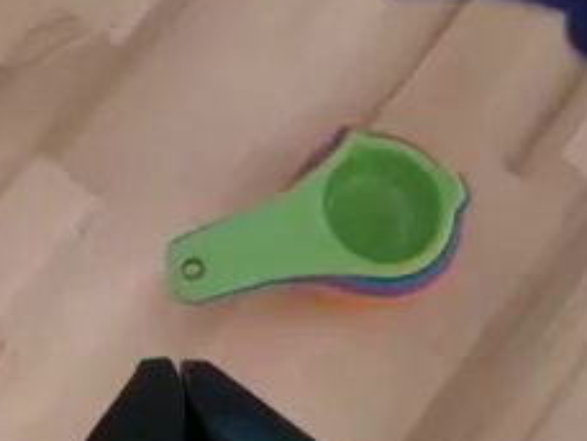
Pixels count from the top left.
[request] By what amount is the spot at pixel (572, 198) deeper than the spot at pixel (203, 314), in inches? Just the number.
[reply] 2.7
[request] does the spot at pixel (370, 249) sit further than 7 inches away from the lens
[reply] yes
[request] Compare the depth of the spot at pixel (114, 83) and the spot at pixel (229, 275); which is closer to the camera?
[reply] spot at pixel (229, 275)
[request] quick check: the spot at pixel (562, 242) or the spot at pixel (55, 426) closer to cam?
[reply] spot at pixel (55, 426)
